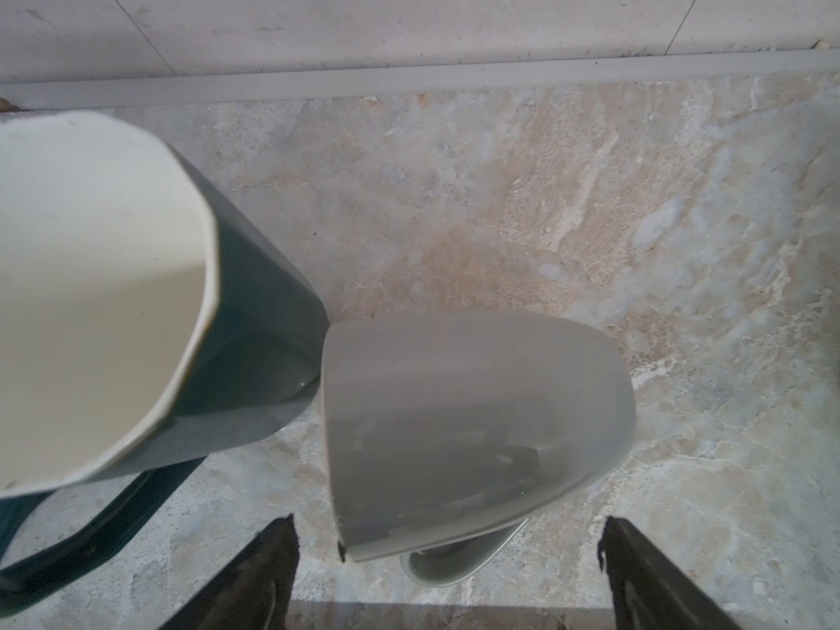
Am I, at my fingertips, closer than 20 centimeters to the handle seen at (x=32, y=582)? Yes.
Fingertips: closer than 4 centimeters to the mug seen at (x=210, y=325)? No.
